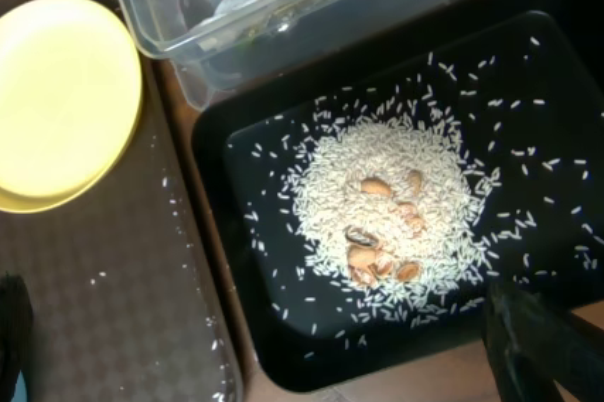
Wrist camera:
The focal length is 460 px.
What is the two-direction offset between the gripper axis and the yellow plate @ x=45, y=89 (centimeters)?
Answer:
17.7 cm left / 4.5 cm down.
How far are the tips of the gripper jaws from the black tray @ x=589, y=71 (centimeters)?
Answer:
30.6 cm.
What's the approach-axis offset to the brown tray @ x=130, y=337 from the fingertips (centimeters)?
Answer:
17.0 cm.
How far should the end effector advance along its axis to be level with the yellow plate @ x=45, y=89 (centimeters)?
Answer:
30.3 cm.
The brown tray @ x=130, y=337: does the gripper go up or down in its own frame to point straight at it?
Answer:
Down.
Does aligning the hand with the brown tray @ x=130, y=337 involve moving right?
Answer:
No.
